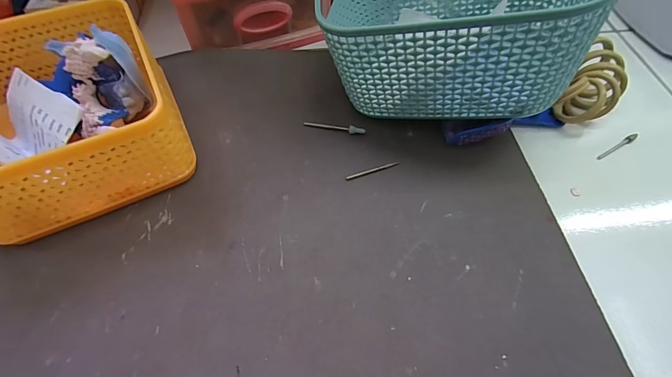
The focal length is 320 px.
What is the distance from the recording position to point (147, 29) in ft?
1.08

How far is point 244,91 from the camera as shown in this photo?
27.5 cm

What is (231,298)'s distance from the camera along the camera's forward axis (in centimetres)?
19.2

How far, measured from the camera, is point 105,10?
0.23 metres

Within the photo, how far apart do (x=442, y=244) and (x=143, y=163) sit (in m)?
0.20

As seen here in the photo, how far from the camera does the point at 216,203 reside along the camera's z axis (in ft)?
0.73

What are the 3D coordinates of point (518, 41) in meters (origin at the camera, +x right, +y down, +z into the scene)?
(0.095, -0.077, 0.169)

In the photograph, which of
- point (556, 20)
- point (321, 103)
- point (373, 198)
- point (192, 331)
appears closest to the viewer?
point (556, 20)

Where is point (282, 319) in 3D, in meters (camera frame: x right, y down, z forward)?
(-0.031, 0.076, 0.187)

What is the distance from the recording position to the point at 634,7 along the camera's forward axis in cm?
32.6

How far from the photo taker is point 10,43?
0.22 meters

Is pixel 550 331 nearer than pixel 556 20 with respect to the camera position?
No

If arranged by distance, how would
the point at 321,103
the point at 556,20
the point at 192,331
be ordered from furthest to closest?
the point at 321,103
the point at 192,331
the point at 556,20

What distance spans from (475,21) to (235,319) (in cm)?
20.8

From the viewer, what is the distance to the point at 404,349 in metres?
0.18

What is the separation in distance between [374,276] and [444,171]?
0.314 feet

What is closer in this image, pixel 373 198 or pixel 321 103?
pixel 373 198

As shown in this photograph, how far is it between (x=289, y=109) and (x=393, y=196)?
11.4 centimetres

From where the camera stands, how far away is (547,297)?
0.20 metres

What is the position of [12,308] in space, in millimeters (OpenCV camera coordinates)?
(-184, 69, 184)

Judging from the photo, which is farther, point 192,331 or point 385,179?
point 385,179

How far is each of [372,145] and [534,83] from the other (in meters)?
0.11

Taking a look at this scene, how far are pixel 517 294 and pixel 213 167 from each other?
0.720 feet
